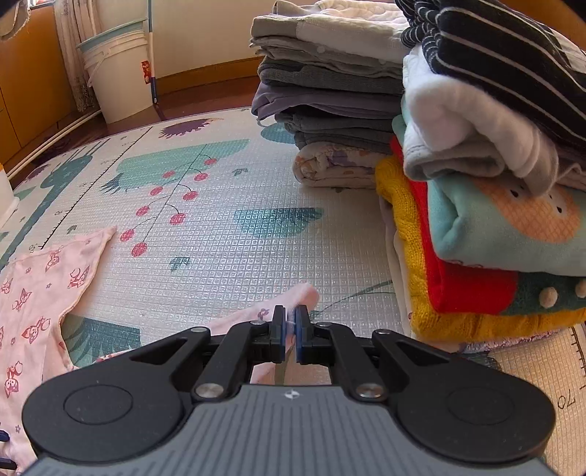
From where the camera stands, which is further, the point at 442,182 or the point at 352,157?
the point at 352,157

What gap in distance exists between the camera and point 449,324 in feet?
0.470

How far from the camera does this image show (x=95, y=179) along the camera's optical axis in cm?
50.1

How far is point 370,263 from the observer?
0.257 m

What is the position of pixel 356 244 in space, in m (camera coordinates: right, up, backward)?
(0.070, 0.003, -0.279)

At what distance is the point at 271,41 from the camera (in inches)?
9.13

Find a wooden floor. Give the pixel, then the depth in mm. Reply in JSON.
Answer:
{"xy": [121, 125], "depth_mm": 894}

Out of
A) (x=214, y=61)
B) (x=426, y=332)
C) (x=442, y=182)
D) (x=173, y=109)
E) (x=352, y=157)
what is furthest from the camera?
(x=214, y=61)

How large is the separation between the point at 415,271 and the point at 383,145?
0.627ft

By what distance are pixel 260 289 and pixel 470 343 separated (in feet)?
0.620

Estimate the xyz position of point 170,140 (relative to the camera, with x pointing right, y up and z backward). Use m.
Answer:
(-0.284, 0.254, -0.575)

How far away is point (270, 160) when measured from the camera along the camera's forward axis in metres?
0.428

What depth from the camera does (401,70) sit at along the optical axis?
0.214 metres

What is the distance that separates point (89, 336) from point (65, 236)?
0.252 meters

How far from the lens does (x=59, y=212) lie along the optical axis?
16.67 inches

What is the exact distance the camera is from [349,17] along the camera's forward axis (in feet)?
0.761

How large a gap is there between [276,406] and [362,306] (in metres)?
0.189

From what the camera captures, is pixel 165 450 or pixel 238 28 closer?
pixel 165 450
